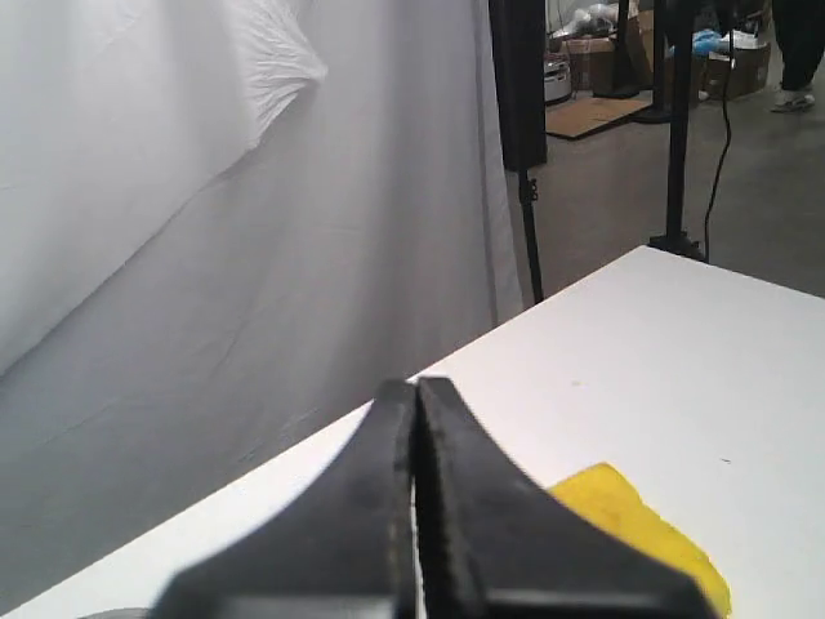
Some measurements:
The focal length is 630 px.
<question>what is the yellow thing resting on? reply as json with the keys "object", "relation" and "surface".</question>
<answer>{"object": "yellow thing", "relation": "on", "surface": "white table"}</answer>
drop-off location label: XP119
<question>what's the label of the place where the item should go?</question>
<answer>it should go to XP119.</answer>
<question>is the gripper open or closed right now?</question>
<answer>it looks closed, with the tips of the fingers together.</answer>
<question>How much does the wrist need to advance for the fingertips to be even with the yellow sponge at (645,534) in cm? Reply in plain English.</question>
<answer>Something like 24.1 centimetres.</answer>
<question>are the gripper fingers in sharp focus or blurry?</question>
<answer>the gripper fingers look blurry.</answer>
<question>Left or right: where is the yellow sponge at (645,534) relative to the jaws? Reply in plain English.</question>
<answer>Right, I think.</answer>
